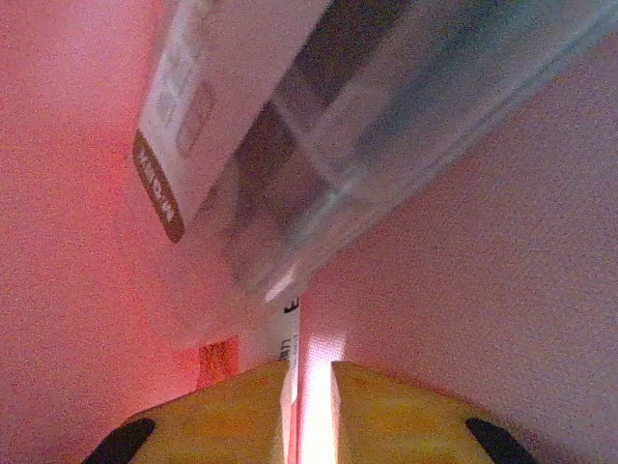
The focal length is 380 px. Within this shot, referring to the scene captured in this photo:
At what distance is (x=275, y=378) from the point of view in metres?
0.079

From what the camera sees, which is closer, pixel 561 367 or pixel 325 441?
pixel 561 367

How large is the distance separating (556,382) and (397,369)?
2.9 cm

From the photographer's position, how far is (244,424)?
6.2 centimetres

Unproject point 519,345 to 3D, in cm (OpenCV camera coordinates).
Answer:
(3.5, 1.8, 6.2)

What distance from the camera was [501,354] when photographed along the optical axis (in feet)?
0.210

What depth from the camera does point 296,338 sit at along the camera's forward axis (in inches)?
4.81

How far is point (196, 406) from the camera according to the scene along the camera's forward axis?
68mm

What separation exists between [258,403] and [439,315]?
3.7 cm

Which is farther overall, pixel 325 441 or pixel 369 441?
pixel 325 441

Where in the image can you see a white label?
[227, 82]

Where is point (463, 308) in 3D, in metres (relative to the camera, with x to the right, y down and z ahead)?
(0.027, 0.013, 0.067)

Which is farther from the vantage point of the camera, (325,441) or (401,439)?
(325,441)

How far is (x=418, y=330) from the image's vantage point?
7.3 centimetres

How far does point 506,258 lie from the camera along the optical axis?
0.204 feet

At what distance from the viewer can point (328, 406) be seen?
92 millimetres

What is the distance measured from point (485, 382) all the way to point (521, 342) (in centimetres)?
1.0
